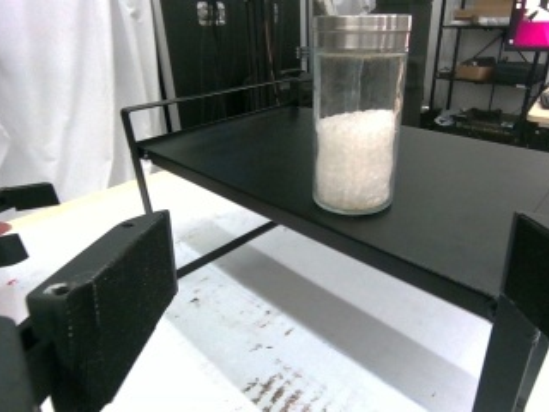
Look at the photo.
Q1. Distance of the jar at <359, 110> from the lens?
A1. Maybe 17.9 centimetres.

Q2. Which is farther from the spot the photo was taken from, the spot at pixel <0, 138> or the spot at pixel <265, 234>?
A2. The spot at pixel <0, 138> lies farther out.

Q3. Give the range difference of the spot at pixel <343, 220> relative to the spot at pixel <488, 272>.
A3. Something like 4.9 centimetres.

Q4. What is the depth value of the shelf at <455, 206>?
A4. 20.6 centimetres or so.

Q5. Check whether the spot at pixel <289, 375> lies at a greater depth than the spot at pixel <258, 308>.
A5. no

